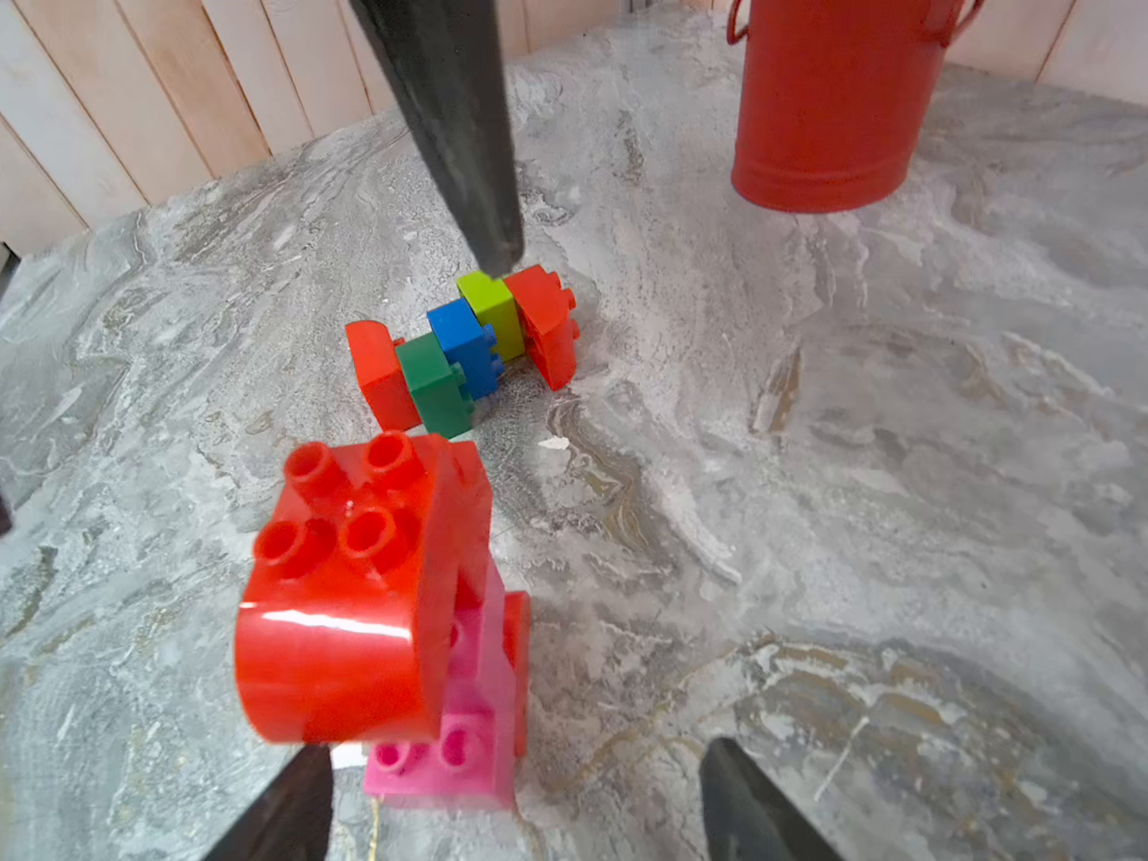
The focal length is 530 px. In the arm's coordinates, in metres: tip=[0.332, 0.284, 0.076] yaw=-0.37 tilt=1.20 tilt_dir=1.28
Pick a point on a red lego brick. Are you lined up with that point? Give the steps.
Red lego brick: at (543, 302)
Where the gripper would land, going straight down: (568, 841)
Offset right in the picture ≈ 0.002 m
Offset up in the picture ≈ 0.186 m
Picture right, in the arm's axes = (cos(yaw), sin(yaw)) = (cos(-0.37), sin(-0.37)) = (0.932, -0.362)
Picture up, in the arm's axes = (-sin(yaw), cos(yaw)) = (0.362, 0.932)
Move = offset right × picture right + offset up × picture up = 0.002 × (0.932, -0.362) + 0.186 × (0.362, 0.932) = (0.069, 0.173) m
New position = tip + move = (0.332, 0.284) + (0.069, 0.173) = (0.401, 0.457) m
Length of the move = √(0.069² + 0.173²) = 0.186 m
Lined up (within 0.02 m)? 0.186 ≥ 0.02, so no
